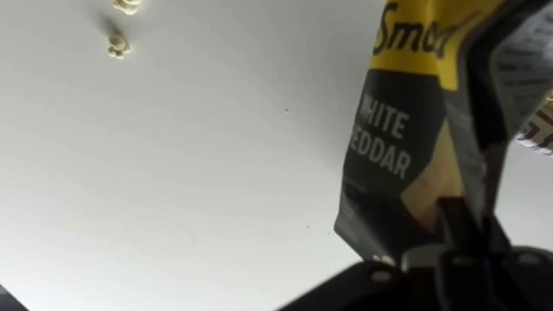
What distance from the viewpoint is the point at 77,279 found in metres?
0.706

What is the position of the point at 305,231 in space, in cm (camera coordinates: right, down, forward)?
(3.0, 7.8, 59.1)

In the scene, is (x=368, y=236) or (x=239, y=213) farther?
(x=239, y=213)

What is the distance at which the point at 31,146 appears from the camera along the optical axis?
565 millimetres

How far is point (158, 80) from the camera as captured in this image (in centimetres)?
49.0

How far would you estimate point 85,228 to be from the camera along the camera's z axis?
0.638 metres

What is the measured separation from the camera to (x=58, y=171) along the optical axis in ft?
1.915

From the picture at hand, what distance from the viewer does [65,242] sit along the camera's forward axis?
661 mm

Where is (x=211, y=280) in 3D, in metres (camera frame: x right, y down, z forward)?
(-0.073, 0.143, 0.671)

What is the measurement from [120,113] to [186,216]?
0.135 m

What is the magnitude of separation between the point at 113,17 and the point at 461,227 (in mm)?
376

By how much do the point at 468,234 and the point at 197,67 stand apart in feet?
1.193

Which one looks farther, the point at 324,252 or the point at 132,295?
the point at 132,295

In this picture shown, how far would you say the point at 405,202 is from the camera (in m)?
0.165

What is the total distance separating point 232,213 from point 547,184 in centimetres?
30.4

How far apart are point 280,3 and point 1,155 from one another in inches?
12.59

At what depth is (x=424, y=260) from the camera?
5.25 inches

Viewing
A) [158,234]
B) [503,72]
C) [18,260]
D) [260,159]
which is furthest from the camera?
[18,260]

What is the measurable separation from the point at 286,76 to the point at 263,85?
2.2 cm

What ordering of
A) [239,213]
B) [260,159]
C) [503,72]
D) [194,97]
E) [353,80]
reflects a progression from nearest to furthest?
1. [503,72]
2. [353,80]
3. [194,97]
4. [260,159]
5. [239,213]

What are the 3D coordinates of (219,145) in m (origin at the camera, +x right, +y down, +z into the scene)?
(-0.049, -0.009, 0.529)

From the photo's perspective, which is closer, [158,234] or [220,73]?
[220,73]

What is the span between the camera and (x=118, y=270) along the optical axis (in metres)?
0.682
